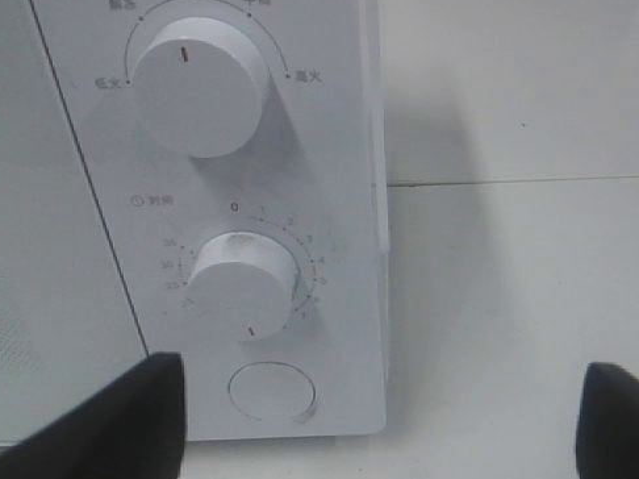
fingertips to the button along approach axis	0.13 m.
hand lateral shift for the button	Left by 0.05 m.
